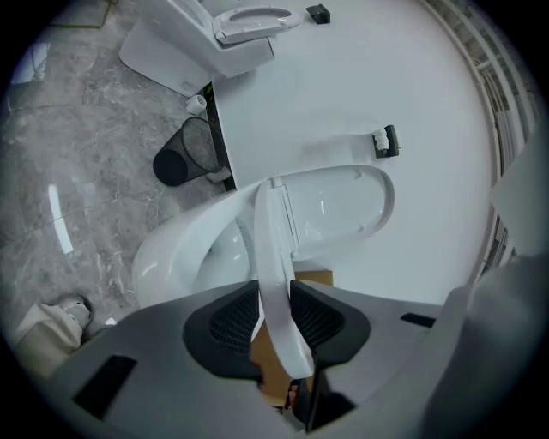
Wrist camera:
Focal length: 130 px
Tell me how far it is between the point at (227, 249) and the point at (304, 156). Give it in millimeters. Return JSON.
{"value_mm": 648}
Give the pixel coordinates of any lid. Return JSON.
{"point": [343, 201]}
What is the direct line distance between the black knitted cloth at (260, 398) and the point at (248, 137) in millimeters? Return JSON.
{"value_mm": null}
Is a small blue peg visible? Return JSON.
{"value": false}
